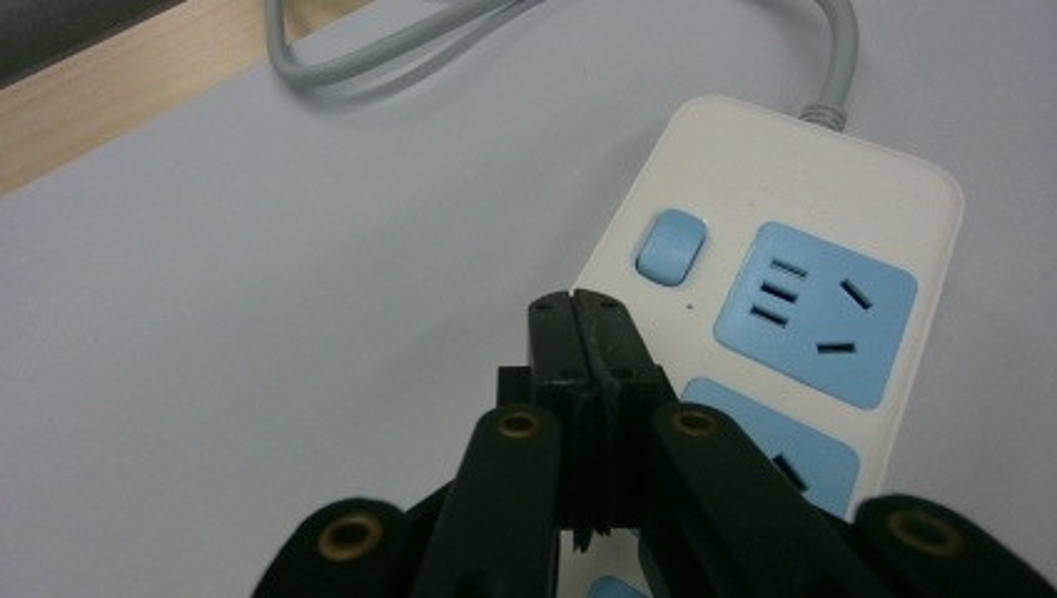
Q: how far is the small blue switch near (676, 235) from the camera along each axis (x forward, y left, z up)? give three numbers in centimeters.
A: (12.5, -3.4, 1.5)
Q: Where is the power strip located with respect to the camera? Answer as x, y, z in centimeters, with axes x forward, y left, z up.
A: (12.3, -5.5, 1.0)
